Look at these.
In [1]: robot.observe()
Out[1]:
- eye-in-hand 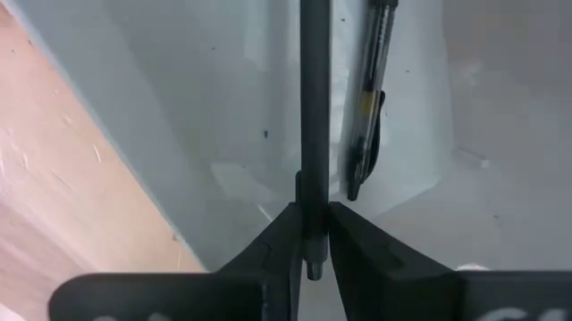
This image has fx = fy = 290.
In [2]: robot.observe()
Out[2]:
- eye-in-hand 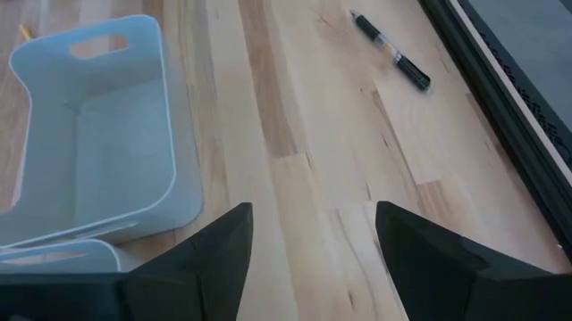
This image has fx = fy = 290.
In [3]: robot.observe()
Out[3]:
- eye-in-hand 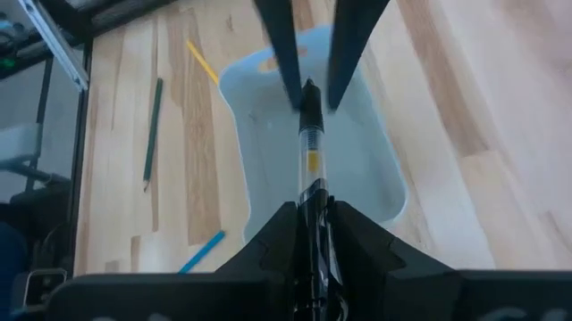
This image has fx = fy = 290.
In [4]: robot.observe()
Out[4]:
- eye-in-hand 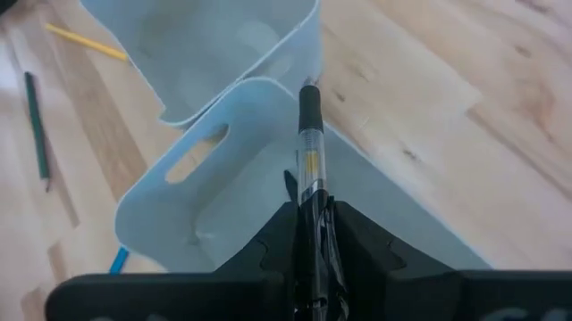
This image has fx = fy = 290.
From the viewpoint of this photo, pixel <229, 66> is 28.9 cm away.
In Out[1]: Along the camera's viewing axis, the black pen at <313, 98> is 9.1 cm out.
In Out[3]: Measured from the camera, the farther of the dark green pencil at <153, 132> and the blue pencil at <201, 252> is the dark green pencil.
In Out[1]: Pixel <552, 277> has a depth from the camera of 3.5 cm.
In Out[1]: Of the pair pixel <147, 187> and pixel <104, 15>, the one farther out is pixel <147, 187>.
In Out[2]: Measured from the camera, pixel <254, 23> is 37.1 cm away.
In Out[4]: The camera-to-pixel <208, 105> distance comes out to 18.3 cm.
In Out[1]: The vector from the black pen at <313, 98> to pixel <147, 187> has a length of 9.3 cm.
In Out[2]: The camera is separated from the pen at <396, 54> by 33.2 cm.
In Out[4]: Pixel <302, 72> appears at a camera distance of 23.0 cm.
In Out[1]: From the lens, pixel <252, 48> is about 11.9 cm away.
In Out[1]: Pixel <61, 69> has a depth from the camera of 11.0 cm.
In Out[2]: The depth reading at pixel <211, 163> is 29.5 cm.
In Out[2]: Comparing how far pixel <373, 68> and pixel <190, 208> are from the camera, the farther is pixel <373, 68>.
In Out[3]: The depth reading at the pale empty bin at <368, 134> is 31.6 cm.
